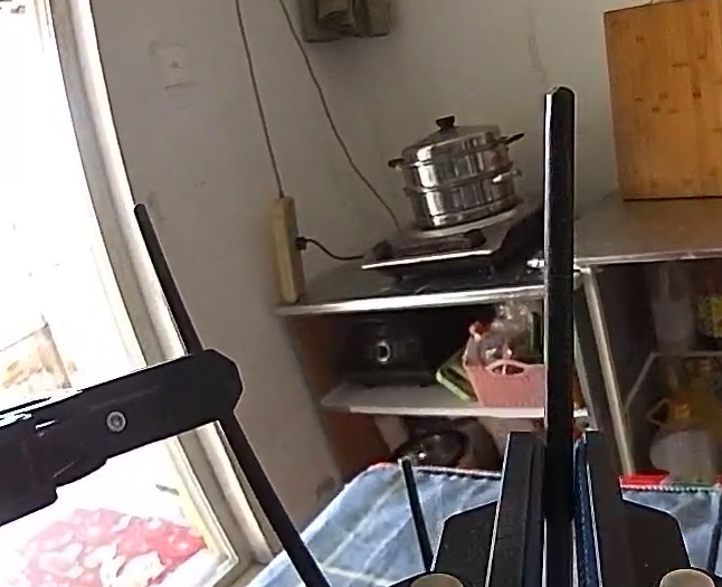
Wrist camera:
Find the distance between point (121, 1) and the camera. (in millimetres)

1282mm

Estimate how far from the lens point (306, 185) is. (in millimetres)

1652mm

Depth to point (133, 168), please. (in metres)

1.332m

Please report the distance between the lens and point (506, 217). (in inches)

53.1in

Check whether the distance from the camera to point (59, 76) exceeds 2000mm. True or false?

false

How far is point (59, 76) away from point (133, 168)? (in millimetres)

255mm

